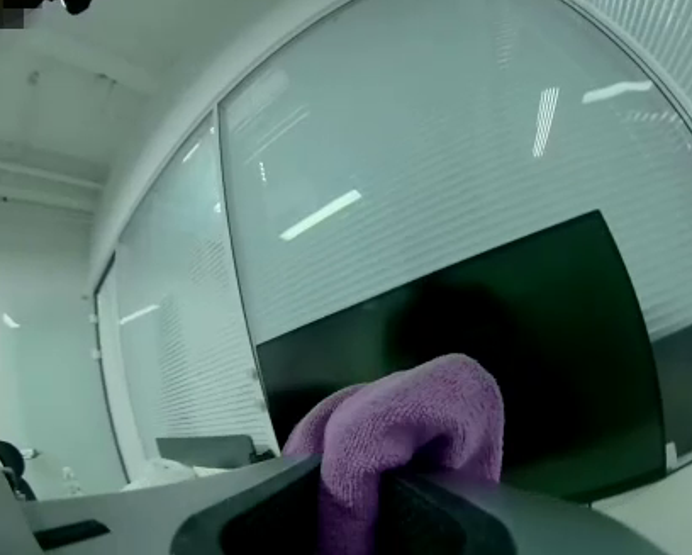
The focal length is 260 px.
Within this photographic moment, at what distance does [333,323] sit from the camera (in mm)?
396

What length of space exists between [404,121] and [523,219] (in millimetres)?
359

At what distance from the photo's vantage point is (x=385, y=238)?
557mm

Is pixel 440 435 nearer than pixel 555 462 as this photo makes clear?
Yes

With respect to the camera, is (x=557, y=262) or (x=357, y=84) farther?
(x=357, y=84)

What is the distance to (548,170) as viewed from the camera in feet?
1.362

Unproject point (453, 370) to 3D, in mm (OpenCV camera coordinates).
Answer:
(44, 36, 93)

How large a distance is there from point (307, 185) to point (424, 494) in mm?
717

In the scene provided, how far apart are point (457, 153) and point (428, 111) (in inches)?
5.64

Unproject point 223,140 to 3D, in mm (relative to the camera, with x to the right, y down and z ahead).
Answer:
(-497, -577, 963)

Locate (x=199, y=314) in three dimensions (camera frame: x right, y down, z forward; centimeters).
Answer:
(-53.3, 12.2, 85.0)

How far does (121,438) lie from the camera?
140.1 centimetres

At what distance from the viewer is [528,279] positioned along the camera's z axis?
27.0 centimetres

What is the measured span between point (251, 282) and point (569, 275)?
28.83 inches

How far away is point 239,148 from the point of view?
886 millimetres

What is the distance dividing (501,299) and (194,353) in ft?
3.210

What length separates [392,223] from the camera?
0.555 meters

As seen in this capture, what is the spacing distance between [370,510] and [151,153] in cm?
200.0

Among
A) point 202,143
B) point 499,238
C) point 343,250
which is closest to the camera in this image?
point 499,238

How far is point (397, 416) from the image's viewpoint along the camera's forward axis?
0.079 metres

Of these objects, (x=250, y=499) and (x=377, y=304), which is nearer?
(x=250, y=499)

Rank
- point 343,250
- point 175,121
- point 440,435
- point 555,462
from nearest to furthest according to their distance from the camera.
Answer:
point 440,435, point 555,462, point 343,250, point 175,121

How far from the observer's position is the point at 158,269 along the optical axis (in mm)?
1084
